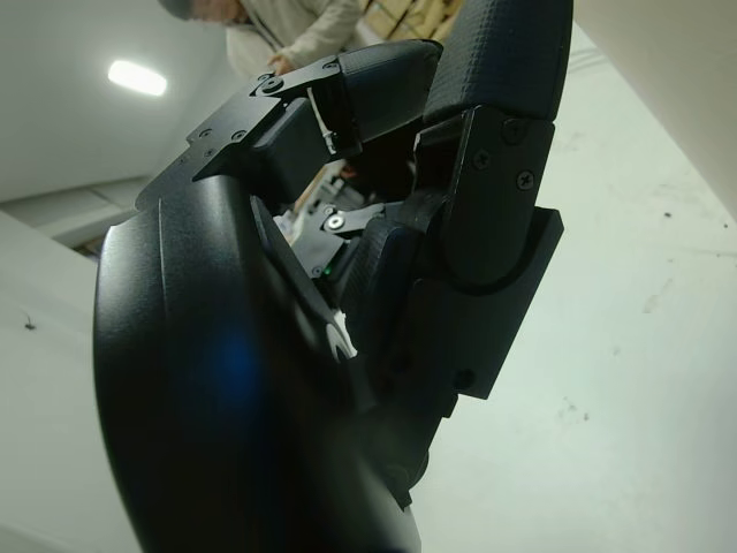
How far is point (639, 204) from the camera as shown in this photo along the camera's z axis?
0.229 m

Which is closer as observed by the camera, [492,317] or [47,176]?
[492,317]

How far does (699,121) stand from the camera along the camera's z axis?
4.34 inches

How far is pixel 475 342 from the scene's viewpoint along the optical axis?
81 mm

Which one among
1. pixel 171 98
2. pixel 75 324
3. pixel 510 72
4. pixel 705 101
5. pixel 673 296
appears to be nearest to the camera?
pixel 510 72

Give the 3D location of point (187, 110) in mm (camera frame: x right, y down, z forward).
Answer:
(-1635, -1487, 3228)

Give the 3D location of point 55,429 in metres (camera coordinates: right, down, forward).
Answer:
(-1.365, 0.726, 1.503)

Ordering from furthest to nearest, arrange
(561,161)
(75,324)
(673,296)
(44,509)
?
(75,324)
(44,509)
(561,161)
(673,296)

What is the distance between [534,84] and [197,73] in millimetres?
3691

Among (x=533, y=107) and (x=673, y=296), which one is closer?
(x=533, y=107)

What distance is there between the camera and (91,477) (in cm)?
145.6

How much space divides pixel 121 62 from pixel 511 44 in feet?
10.681

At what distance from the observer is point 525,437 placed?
203 millimetres

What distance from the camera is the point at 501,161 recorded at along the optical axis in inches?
2.90

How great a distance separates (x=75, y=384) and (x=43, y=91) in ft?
6.067

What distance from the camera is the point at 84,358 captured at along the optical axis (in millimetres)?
1831

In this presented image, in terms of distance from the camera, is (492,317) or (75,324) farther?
(75,324)

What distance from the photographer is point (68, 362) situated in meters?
1.762

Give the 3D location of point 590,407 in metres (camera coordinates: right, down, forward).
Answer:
(0.123, 0.075, 0.182)

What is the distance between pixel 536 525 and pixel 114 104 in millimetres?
3425

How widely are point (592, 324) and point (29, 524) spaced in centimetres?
190.8

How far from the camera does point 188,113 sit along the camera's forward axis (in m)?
3.294

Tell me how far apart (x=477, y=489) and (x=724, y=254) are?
0.613ft
